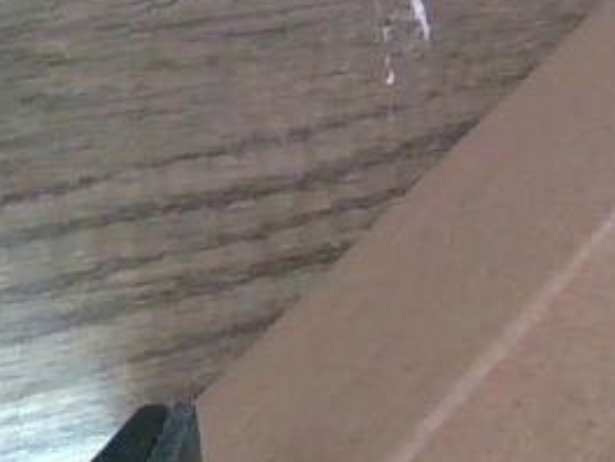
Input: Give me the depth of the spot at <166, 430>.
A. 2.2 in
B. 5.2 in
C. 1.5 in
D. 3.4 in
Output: D.
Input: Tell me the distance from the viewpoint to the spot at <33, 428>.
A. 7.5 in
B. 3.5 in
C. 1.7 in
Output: A.
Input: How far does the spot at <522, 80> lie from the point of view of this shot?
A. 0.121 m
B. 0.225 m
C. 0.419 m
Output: B.
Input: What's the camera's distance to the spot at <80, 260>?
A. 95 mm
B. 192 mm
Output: B.
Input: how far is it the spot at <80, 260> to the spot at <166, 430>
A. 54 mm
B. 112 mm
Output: B.
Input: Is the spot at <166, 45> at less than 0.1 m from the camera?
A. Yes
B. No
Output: B.
